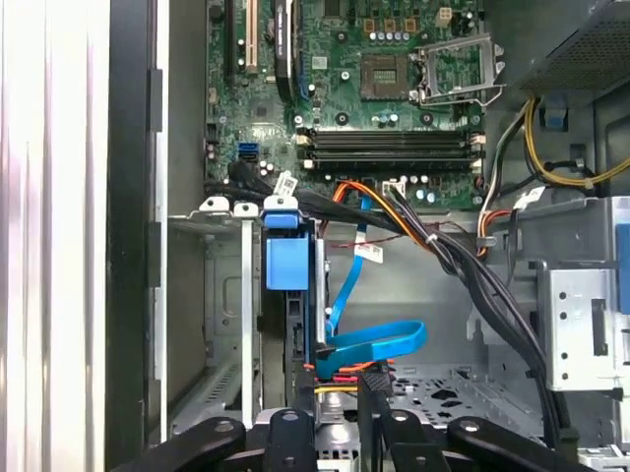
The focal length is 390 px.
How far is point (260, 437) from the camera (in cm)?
10.6
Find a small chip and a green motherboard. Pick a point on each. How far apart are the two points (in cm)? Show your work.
Small chip: at (320, 61), depth ≈ 34.8 cm
Green motherboard: at (355, 78), depth ≈ 34.7 cm
Gap in the image plane ≈ 3.5 cm
Depth gap = 34.8 - 34.7 = 0.1 cm
Total distance = sqrt(gap in the image plane^2 + depth gap^2) = sqrt(3.5^2 + 0.1^2) = 3.5 cm
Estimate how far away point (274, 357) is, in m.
0.203
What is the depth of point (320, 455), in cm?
19.2
